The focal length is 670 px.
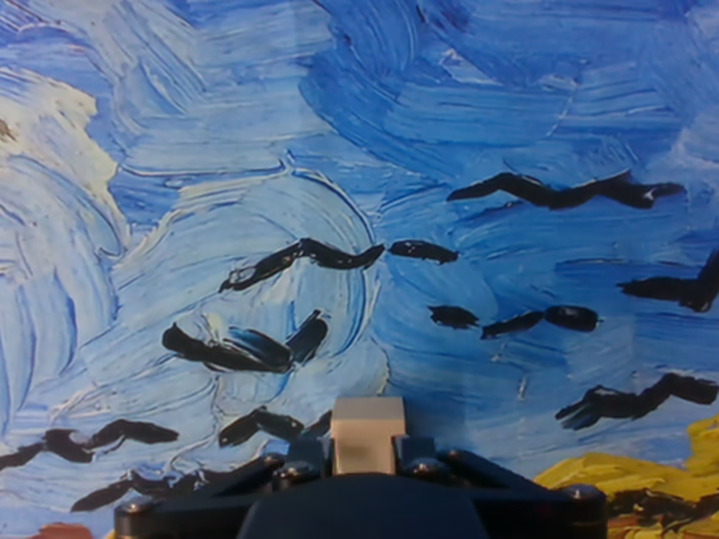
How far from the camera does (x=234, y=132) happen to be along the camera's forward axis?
0.28m

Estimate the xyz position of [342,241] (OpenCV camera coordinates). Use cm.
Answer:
(-0.7, -1.2, 28.8)

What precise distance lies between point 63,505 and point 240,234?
0.470ft

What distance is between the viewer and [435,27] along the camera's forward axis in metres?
0.28

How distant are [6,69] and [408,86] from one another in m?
0.17

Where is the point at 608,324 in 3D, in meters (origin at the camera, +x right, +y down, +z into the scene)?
(0.107, 0.023, 0.289)

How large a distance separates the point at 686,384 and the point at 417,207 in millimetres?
139

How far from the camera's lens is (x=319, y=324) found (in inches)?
11.51

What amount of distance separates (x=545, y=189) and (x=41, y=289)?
0.22m

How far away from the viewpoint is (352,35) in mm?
279

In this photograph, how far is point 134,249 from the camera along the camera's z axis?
0.953 feet

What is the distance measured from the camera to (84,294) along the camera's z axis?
29.3cm

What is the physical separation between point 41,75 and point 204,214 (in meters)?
0.09

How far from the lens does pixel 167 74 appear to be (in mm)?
283

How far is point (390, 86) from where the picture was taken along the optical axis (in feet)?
0.92

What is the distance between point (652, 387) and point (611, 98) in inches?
4.91

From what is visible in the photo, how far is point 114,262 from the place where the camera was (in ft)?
0.96

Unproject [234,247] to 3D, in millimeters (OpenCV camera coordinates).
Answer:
(-53, -9, 290)
